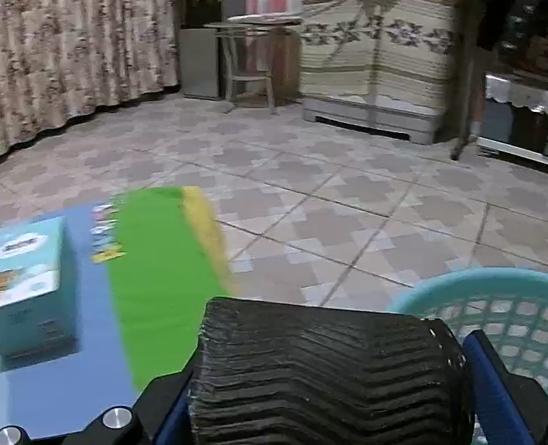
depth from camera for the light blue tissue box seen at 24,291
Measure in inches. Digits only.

9.4

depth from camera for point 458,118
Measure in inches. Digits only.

76.0

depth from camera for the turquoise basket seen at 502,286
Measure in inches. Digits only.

10.8

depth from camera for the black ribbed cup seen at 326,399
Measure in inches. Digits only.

3.1

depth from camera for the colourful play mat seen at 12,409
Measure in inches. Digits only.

8.1

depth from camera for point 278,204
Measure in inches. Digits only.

55.9

